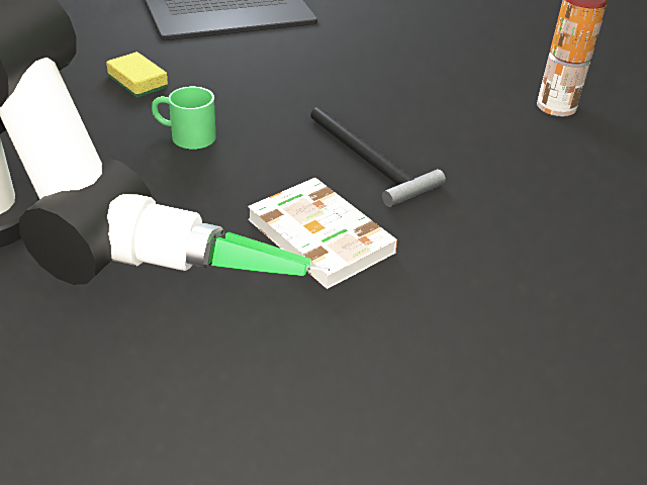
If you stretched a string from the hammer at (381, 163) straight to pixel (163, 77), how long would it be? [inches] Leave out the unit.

18.5

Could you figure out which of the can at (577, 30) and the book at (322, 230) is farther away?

can

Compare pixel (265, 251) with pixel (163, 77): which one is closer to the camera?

pixel (265, 251)

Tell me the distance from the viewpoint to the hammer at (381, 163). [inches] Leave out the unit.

50.5

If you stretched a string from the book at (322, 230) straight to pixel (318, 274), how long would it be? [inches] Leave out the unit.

3.1

